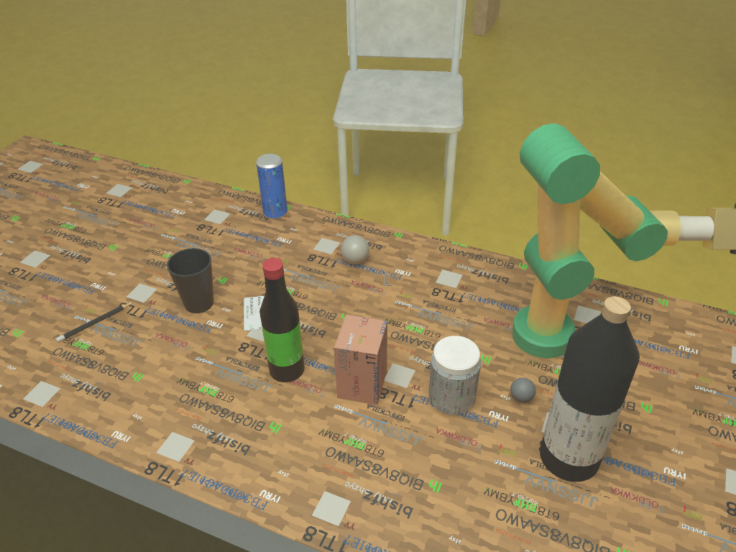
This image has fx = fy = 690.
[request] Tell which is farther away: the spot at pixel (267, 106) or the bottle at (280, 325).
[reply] the spot at pixel (267, 106)
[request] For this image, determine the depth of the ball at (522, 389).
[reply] 3.5 ft
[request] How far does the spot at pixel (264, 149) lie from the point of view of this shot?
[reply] 10.0 ft
